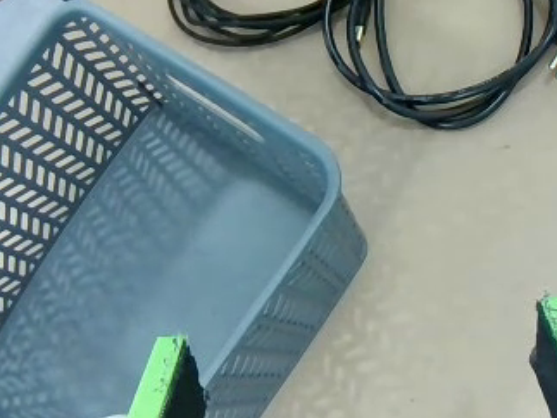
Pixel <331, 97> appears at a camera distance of 16.8 inches.
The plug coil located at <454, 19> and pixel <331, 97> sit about 4.1 inches from each other.
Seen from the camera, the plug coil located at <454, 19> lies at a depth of 16.2 inches.
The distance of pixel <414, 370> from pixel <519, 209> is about 4.6 inches.
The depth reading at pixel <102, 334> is 17.2 inches.
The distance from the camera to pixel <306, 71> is 17.3 inches.
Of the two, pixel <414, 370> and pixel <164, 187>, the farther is pixel <164, 187>.
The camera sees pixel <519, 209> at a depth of 14.4 inches.
